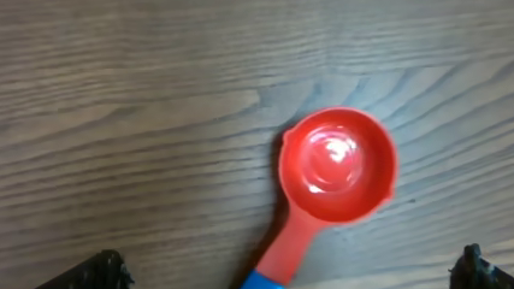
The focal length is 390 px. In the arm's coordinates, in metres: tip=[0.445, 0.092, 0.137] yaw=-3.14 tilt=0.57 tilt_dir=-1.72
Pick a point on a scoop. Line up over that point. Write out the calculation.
Scoop: pixel (337, 170)
Where the gripper would land: (270, 215)
Offset right in the picture ~ 0.037 m
Offset up in the picture ~ 0.027 m
Picture right, in the arm's axes = (cos(yaw), sin(yaw)) = (cos(-3.14), sin(-3.14)) = (-1.000, -0.002)
Picture up, in the arm's axes = (-sin(yaw), cos(yaw)) = (0.002, -1.000)
Move = offset right * picture right + offset up * picture up = 0.037 * (-1.000, -0.002) + 0.027 * (0.002, -1.000) = (-0.037, -0.027) m
Target = tip + move = (0.445, 0.092) + (-0.037, -0.027) = (0.408, 0.065) m
Distance to move = sqrt((-0.037)**2 + (-0.027)**2) = 0.046 m
Lined up to begin with (within 0.02 m)? 0.046 >= 0.02, so no
